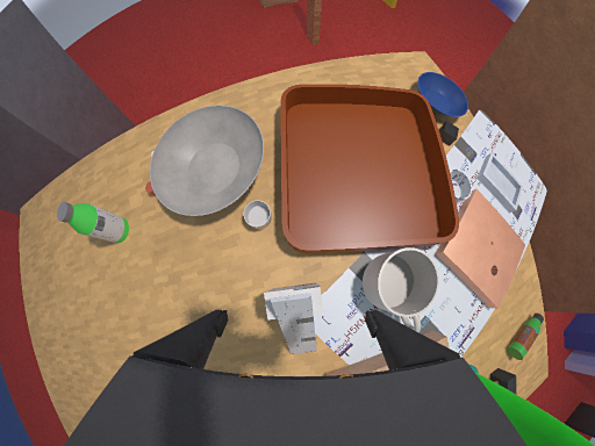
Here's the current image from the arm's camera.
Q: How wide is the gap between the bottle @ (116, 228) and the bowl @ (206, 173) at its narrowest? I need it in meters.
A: 0.10 metres
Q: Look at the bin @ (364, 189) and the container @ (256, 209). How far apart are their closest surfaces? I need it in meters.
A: 0.02 metres
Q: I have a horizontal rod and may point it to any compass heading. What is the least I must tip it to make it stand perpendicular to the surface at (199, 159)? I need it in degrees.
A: 89 degrees
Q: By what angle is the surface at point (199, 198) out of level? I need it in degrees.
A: 34 degrees
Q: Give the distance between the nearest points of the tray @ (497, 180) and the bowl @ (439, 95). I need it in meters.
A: 0.10 metres
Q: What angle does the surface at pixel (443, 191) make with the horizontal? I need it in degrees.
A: 90 degrees
